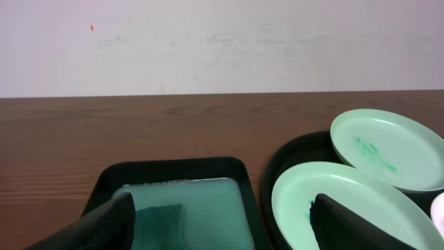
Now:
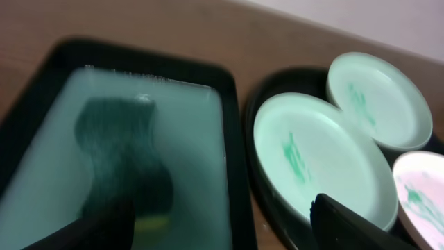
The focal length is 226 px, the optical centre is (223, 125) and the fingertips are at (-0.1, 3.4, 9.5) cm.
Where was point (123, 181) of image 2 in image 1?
out of view
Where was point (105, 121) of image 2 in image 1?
[143, 231]
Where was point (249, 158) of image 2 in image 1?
[274, 239]
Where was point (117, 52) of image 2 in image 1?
[146, 168]
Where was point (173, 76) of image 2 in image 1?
[193, 177]
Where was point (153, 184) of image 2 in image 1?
out of view
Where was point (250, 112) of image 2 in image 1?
[265, 191]
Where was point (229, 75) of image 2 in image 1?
[240, 163]
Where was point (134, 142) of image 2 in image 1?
[168, 244]
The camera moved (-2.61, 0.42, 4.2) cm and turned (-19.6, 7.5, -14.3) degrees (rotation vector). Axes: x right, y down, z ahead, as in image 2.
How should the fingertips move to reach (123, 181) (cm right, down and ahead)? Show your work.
Same point in image 1: out of view, so can't triangulate
Depth by eye ≈ 17.6 cm
Right of the camera = (x − centre x) × depth / focal length = (123 − 223) × 17.6 / 226 = -7.8 cm
Down from the camera = (y − centre y) × depth / focal length = (181 − 125) × 17.6 / 226 = 4.4 cm
From the fingertips = (right, down, depth) − fingertips = (-7.8, 4.4, 17.6) − (-0.1, 3.4, 9.5) = (-7.7, 1.0, 8.1) cm
Between the fingers? no
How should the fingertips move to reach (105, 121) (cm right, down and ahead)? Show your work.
Same point in image 1: (143, 231)
Lens distortion: small
Corrected for the turn = (143, 231) rotated by (19.6, -7.5, 14.3) degrees = (102, 126)
Parallax in y = 126 − 121 = 5 px, too small to triangulate
Depth by eye ≈ 20.4 cm
Right of the camera = (x − centre x) × depth / focal length = (105 − 223) × 20.4 / 226 = -10.7 cm
Down from the camera = (y − centre y) × depth / focal length = (121 − 125) × 20.4 / 226 = -0.4 cm
From the fingertips = (right, down, depth) − fingertips = (-10.7, -0.4, 20.4) − (-0.1, 3.4, 9.5) = (-10.6, -3.8, 10.9) cm
Between the fingers? no
